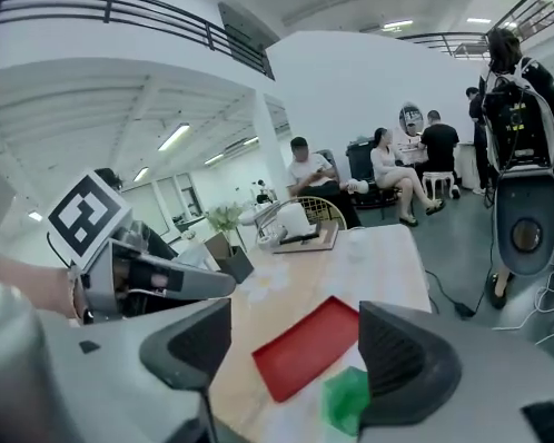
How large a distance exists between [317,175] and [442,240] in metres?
1.423

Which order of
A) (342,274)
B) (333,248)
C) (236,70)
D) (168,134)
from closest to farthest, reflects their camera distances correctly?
(342,274) < (333,248) < (236,70) < (168,134)

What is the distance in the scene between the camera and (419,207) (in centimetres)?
179.1

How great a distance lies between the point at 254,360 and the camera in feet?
0.819

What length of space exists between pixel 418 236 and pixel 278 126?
3824 millimetres

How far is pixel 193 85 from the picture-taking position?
63.92 inches

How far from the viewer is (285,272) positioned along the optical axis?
0.497m

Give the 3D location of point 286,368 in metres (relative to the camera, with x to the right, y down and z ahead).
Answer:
(0.009, 0.238, 0.223)

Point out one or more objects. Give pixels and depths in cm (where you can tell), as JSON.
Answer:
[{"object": "tray", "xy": [303, 350], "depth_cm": 24.6}, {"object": "cup", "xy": [345, 400]}]

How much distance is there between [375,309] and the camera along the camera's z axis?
67 millimetres

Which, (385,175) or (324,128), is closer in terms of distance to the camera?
(385,175)

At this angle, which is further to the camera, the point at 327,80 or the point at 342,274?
the point at 327,80

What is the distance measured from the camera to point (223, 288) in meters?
0.171

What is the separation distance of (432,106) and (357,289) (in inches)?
136.41

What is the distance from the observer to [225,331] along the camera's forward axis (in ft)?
0.267

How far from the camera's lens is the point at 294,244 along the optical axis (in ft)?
1.916

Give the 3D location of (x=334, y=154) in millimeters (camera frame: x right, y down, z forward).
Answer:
(1004, -1203, 2743)

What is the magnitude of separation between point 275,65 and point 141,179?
438.4cm
